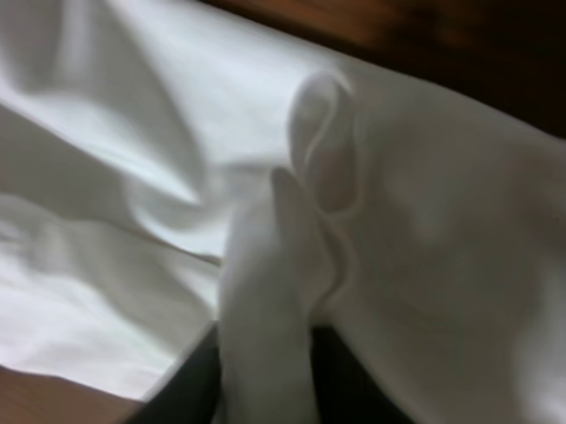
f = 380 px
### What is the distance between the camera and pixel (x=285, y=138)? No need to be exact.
Roughly 12 centimeters

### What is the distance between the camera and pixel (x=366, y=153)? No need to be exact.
Roughly 12 centimeters

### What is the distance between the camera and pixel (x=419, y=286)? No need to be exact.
Roughly 12 centimeters

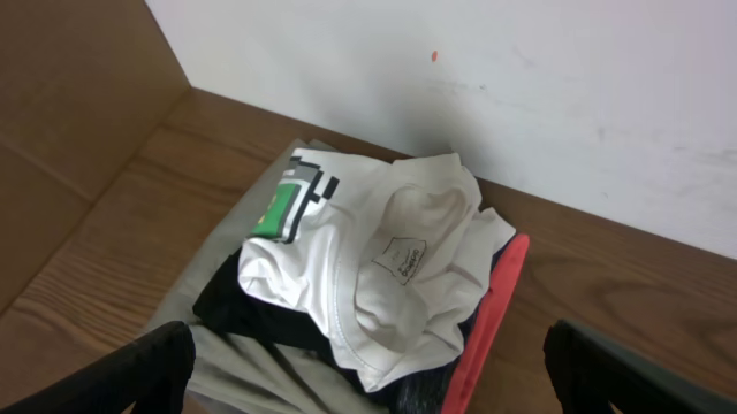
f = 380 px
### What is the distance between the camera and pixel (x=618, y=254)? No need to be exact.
Roughly 45 centimeters

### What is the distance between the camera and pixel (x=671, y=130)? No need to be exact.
Roughly 34 centimeters

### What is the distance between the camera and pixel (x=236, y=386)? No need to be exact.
Roughly 33 centimeters

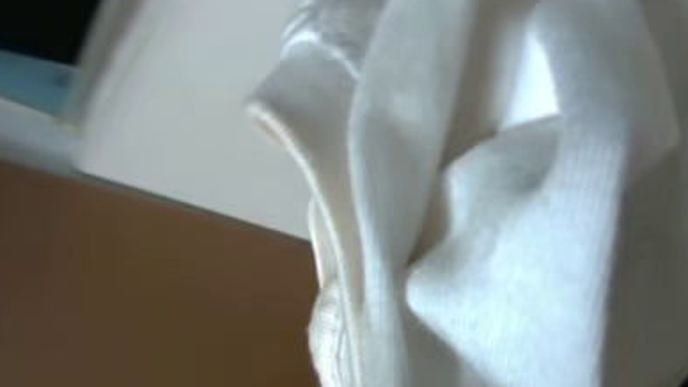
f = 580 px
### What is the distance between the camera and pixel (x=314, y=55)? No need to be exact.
Roughly 11 centimeters

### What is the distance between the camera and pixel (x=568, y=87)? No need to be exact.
Roughly 8 centimeters

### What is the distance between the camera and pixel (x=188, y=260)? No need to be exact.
Roughly 60 centimeters

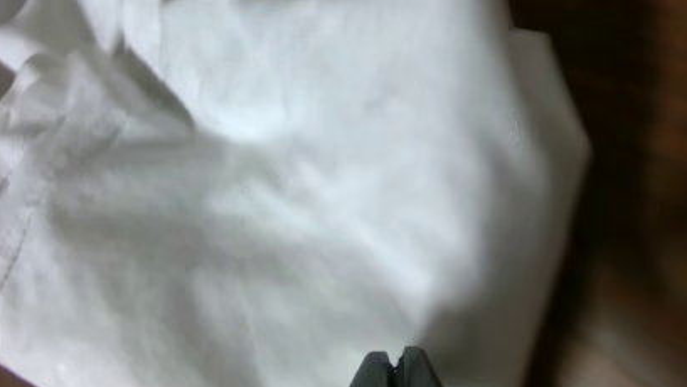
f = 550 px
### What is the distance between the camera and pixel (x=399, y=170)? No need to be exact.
Roughly 12 centimeters

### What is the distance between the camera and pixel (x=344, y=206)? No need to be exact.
Roughly 14 centimeters

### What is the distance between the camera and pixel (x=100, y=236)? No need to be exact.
Roughly 17 centimeters

